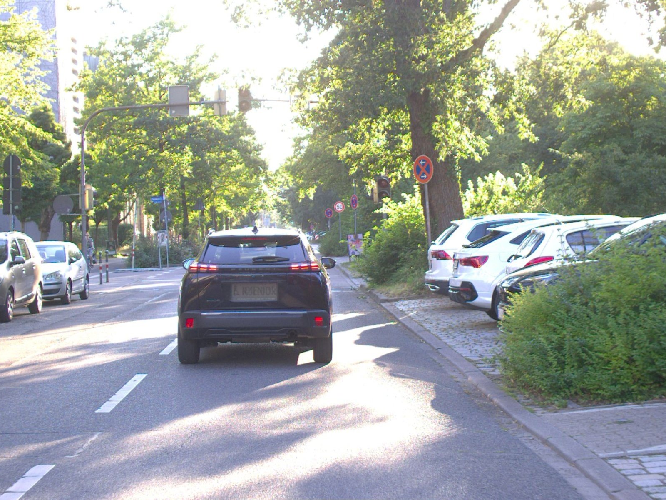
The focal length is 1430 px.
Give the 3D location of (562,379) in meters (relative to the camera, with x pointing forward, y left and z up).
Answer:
(12.90, -2.07, -1.16)

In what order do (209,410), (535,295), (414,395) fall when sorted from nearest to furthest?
(209,410) < (414,395) < (535,295)

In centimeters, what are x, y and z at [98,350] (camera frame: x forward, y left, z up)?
(1829, 301, -128)

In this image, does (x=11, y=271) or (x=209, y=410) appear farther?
(x=11, y=271)

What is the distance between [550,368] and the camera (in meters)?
13.1

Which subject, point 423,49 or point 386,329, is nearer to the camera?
point 386,329

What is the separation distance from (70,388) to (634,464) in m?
6.47

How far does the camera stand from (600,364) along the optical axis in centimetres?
1285

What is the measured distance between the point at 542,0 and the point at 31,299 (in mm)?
11247

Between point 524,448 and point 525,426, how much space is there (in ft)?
4.62

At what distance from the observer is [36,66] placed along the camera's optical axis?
42062 millimetres

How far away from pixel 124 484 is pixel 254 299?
6788 millimetres

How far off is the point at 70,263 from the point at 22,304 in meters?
6.78

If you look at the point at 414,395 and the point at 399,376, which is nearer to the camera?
the point at 414,395

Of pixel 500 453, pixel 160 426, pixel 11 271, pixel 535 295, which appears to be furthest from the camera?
pixel 11 271

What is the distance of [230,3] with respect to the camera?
31604mm

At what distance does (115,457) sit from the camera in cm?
974

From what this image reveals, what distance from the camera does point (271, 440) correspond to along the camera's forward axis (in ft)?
34.1

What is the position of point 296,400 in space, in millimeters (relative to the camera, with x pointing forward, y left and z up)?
(12795, 330, -1342)

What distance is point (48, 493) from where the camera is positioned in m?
8.36

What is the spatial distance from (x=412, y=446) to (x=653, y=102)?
58845mm

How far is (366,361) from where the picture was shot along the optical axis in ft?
54.5

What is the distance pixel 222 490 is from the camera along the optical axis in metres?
8.36
